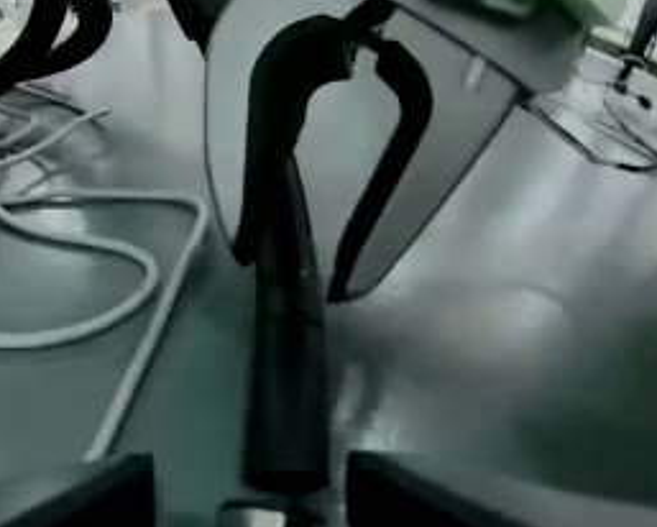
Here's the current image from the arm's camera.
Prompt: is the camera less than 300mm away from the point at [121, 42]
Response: No.

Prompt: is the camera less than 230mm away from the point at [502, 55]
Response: Yes.

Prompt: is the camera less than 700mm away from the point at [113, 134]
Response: Yes.

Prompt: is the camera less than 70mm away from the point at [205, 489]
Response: No.

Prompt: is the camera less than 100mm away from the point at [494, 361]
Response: No.

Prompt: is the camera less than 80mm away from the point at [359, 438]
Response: No.

